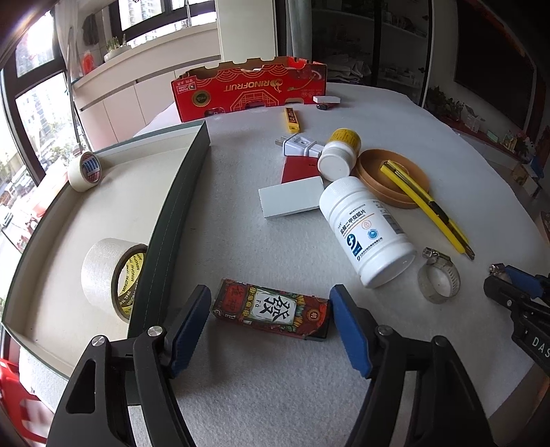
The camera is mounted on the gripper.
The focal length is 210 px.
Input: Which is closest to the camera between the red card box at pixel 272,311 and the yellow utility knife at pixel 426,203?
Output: red card box
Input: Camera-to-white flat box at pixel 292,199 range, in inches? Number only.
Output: 6.1
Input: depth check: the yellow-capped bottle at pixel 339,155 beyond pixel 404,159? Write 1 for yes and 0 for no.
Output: 0
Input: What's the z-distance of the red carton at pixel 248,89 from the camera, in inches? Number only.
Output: 12.4
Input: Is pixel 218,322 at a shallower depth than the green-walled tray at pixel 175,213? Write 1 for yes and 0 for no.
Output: 1
